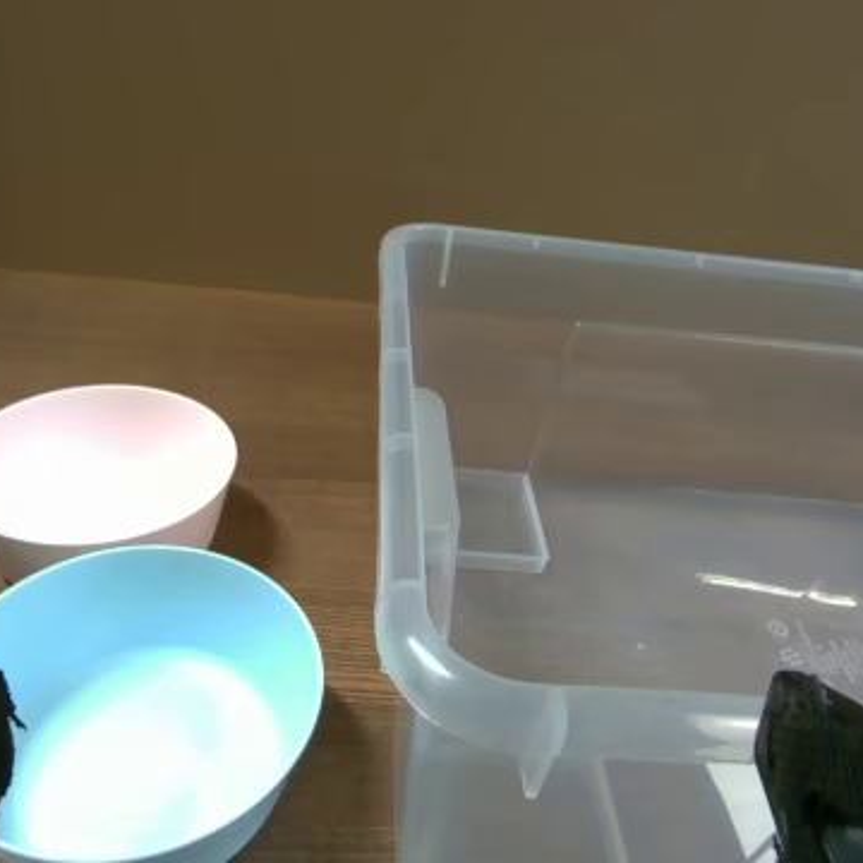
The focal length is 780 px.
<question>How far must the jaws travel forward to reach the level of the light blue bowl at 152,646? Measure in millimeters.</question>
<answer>roughly 161 millimeters</answer>
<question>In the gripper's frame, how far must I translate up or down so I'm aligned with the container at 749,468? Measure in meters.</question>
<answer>down 0.133 meters</answer>
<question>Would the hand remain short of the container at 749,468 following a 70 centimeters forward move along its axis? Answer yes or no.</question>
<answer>no</answer>
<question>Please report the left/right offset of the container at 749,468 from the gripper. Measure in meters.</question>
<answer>right 0.197 meters</answer>
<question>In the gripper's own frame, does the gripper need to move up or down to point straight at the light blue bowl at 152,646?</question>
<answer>down</answer>
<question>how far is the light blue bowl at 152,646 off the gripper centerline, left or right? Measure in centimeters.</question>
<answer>left 9.1 centimeters</answer>
